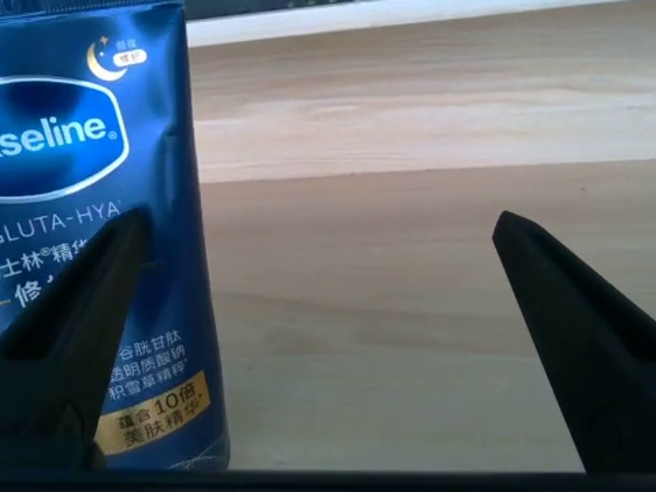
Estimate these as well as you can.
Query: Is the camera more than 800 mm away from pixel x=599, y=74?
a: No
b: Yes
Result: a
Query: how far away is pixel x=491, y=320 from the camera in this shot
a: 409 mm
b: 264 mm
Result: b
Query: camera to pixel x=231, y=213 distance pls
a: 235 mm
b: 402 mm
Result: b
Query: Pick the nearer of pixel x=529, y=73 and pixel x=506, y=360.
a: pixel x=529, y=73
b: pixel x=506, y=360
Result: b
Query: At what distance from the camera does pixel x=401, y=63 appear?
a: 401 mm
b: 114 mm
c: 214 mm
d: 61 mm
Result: a
